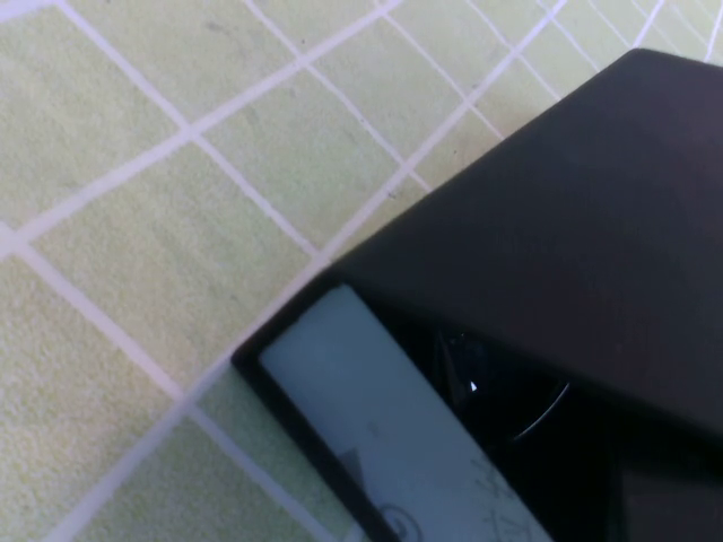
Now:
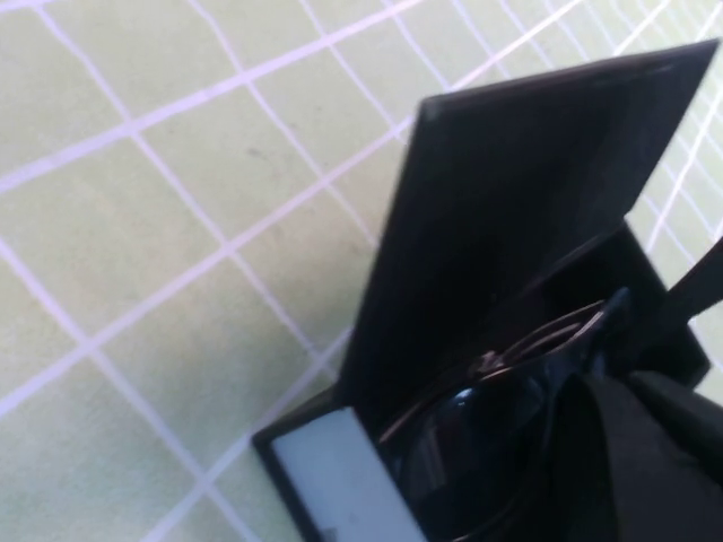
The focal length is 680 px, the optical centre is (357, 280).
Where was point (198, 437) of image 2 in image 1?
[171, 348]
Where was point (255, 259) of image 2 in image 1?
[226, 144]
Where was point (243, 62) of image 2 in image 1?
out of view
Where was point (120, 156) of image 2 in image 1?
[42, 24]
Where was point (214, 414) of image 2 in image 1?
[189, 322]
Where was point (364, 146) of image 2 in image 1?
[348, 25]
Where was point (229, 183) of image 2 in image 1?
[185, 59]
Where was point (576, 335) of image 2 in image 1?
moved
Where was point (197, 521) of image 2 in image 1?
[178, 448]
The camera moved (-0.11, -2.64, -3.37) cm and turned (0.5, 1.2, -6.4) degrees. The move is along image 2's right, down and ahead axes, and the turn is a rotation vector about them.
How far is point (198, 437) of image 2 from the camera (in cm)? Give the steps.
Match in image 1: (171, 348)
Lens distortion: small
Corrected for the turn = (171, 348) rotated by (-0.5, -1.2, 6.4) degrees = (149, 332)
Parallax in y = 332 − 437 = -105 px
Pixels from centre = 332 − 280 = 52 px
Depth = (focal length × move down − pixels from centre × move ahead) ÷ parallax = (680 × (-2.64) − 52 × (-3.37)) ÷ (-105) = (-1795.2 − (-175.24)) ÷ (-105) = -1619.96 ÷ (-105) = 15.4 cm
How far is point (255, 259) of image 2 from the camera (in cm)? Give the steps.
Match in image 1: (226, 144)
Lens distortion: small
Corrected for the turn = (226, 144) rotated by (-0.5, -1.2, 6.4) degrees = (227, 135)
Parallax in y = 135 − 259 = -124 px
Pixels from centre = 135 − 280 = -145 px
Depth = (focal length × move down − pixels from centre × move ahead) ÷ parallax = (680 × (-2.64) − (-145) × (-3.37)) ÷ (-124) = (-1795.2 − 488.65) ÷ (-124) = -2283.85 ÷ (-124) = 18.4 cm
